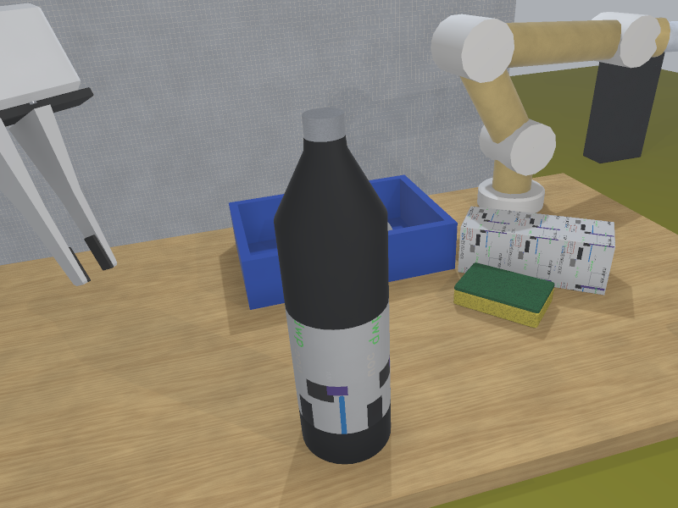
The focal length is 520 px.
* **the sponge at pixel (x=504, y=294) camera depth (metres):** 0.65
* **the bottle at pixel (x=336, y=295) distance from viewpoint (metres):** 0.39
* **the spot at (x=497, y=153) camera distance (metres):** 0.87
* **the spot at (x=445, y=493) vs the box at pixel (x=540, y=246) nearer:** spot at (x=445, y=493)
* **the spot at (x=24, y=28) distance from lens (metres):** 0.32
